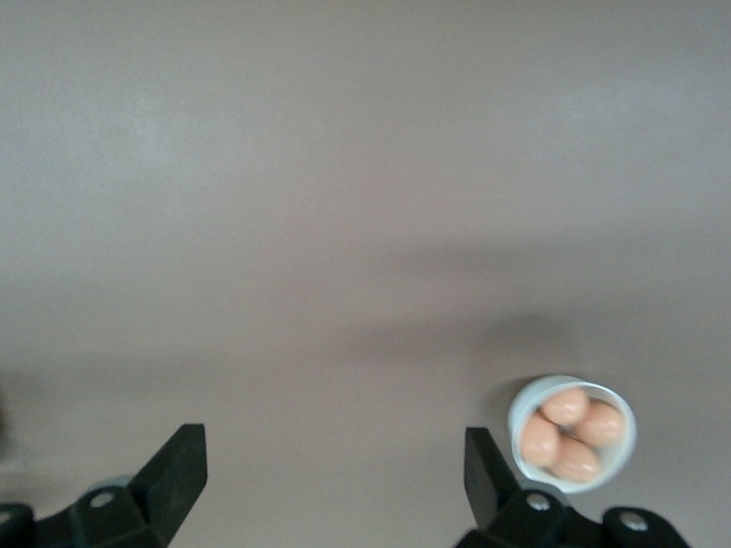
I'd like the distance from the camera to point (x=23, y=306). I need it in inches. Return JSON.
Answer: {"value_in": 16.4}
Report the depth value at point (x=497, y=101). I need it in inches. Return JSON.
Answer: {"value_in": 16.0}
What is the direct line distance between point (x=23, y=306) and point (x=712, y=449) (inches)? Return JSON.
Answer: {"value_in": 28.9}
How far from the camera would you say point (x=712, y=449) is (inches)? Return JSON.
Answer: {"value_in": 19.2}
